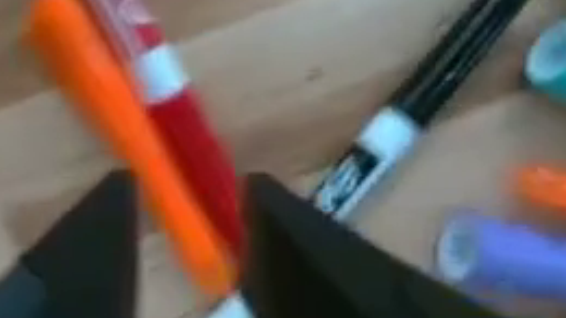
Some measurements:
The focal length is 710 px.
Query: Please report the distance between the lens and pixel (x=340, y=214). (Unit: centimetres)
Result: 18.7 centimetres
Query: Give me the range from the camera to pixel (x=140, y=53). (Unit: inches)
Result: 6.3 inches
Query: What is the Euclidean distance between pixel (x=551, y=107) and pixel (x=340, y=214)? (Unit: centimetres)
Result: 6.8 centimetres
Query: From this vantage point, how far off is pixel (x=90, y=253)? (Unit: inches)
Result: 3.0 inches
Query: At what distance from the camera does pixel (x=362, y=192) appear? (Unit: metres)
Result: 0.187 metres
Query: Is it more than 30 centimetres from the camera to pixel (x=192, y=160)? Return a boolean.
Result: False
